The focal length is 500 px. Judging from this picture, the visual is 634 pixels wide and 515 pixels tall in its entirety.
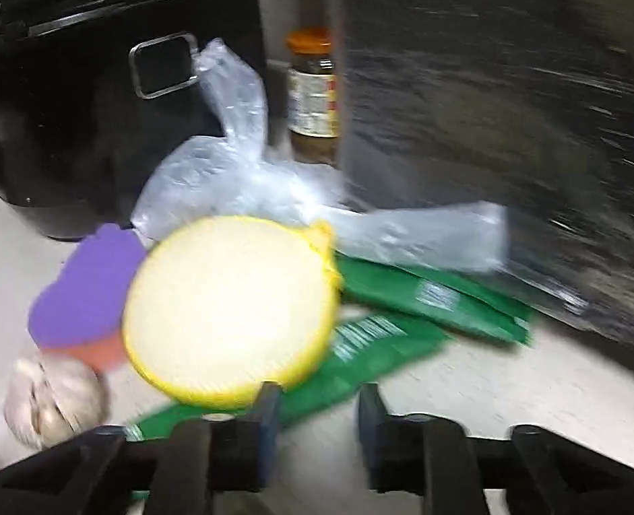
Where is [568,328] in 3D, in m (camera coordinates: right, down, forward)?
(0.152, 0.042, 0.272)

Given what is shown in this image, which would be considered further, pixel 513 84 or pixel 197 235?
pixel 197 235

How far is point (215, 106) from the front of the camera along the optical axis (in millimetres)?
339

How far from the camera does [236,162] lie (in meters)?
0.320

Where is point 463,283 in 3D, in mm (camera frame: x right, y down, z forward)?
(80, 14, 264)

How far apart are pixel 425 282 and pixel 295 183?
102 mm

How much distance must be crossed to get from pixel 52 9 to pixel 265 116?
0.333m

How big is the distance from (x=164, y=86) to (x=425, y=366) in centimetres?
24.8

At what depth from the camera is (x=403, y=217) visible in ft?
0.884

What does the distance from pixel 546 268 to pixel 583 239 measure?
29mm

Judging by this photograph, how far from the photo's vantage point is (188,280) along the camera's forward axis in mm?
248

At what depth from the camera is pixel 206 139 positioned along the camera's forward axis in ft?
1.093

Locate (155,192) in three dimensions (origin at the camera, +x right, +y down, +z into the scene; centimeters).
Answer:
(-10.7, -4.4, 31.7)

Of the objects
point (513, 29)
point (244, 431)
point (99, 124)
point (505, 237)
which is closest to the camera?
point (244, 431)

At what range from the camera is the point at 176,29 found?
0.308 m

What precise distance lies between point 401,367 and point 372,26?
0.609 ft

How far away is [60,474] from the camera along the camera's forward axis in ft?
0.225

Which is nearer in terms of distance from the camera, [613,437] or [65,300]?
[613,437]

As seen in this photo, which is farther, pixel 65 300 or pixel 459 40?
pixel 65 300

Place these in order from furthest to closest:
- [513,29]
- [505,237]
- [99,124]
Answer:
[99,124]
[505,237]
[513,29]

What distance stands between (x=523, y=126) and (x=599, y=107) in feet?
0.136

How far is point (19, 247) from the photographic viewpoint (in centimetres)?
36.5

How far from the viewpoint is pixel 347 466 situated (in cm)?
21.2
